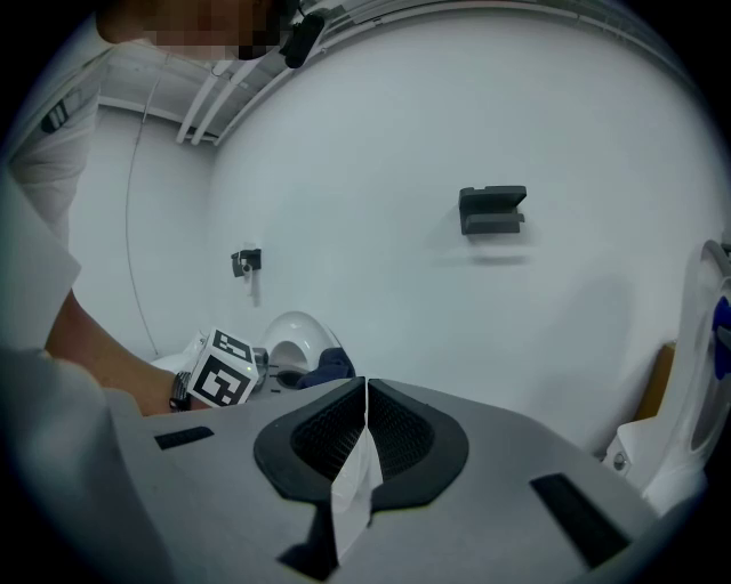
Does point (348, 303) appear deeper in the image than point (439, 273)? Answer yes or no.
yes
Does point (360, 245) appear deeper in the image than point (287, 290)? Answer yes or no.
no
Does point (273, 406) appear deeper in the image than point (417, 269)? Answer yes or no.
no
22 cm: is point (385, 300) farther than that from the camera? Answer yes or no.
yes
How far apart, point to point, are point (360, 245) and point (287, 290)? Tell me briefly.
~41.7 cm
